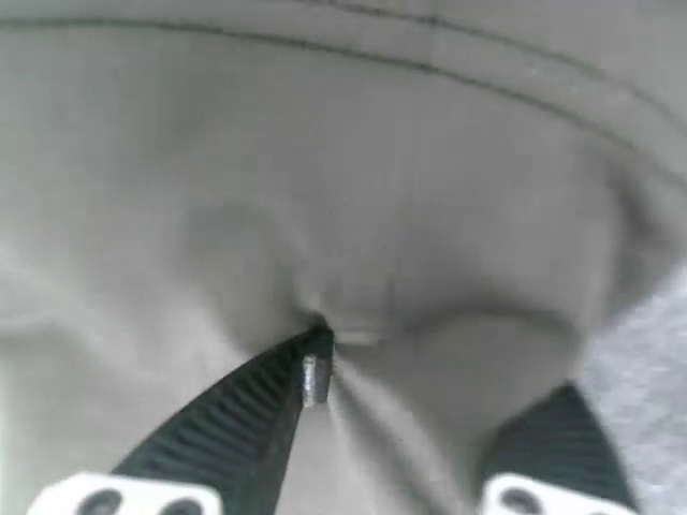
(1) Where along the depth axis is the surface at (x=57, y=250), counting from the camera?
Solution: Its depth is about 133 millimetres.
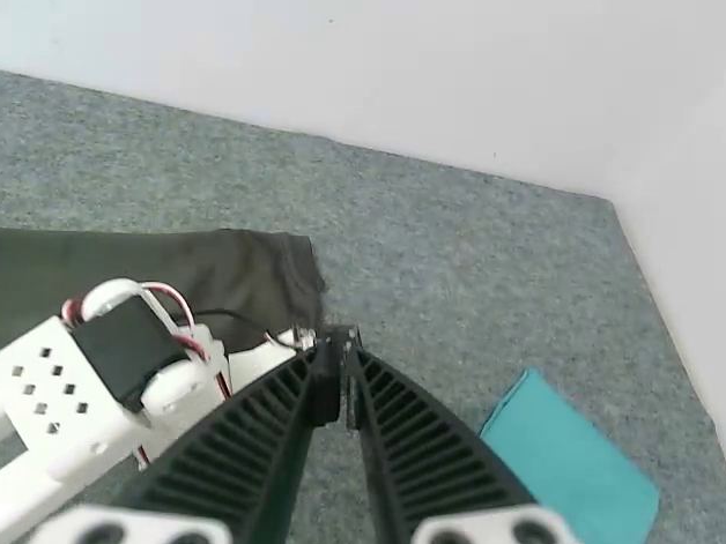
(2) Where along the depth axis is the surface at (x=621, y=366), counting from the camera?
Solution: Its depth is about 514 millimetres.
